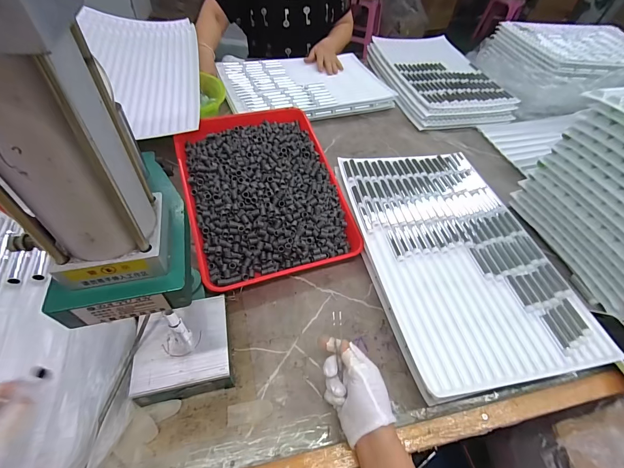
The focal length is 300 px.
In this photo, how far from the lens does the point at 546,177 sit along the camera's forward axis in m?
0.635

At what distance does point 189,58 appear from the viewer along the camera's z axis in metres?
0.779

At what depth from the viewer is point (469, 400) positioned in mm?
448

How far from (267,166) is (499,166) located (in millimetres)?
642

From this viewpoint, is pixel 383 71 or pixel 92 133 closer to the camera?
pixel 92 133

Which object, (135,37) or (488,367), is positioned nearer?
(488,367)

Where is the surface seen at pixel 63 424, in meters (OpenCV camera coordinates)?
(-0.276, 0.212, 0.336)

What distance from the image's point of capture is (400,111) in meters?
0.987

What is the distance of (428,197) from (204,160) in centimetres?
47.0

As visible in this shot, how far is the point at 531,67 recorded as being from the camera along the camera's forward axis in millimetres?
965

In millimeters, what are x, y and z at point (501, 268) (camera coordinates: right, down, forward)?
(335, 60, 535)

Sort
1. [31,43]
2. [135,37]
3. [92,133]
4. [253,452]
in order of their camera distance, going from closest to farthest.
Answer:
[31,43], [92,133], [253,452], [135,37]

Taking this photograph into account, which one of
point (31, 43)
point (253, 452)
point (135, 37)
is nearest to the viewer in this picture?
point (31, 43)

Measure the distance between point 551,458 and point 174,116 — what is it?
3.401ft

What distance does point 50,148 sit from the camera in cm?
15.8

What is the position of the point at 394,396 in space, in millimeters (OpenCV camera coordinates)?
(122, 239, 445)

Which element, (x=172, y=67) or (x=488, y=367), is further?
(x=172, y=67)

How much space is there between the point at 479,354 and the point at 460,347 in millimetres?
28

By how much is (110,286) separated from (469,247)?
54.6 cm

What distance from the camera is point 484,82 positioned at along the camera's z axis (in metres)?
1.025

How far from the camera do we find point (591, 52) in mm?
955

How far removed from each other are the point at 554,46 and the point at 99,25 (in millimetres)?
1372

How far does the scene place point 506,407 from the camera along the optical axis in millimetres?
428
